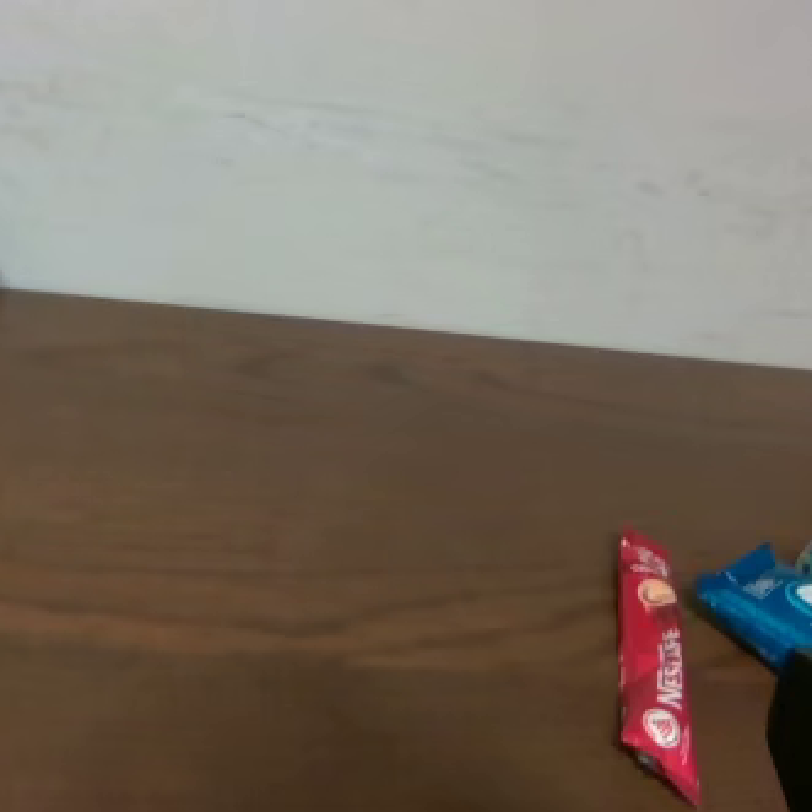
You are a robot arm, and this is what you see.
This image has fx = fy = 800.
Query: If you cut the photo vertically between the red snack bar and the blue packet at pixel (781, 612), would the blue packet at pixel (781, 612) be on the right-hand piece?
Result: yes
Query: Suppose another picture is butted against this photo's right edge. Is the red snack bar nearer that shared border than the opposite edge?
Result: yes
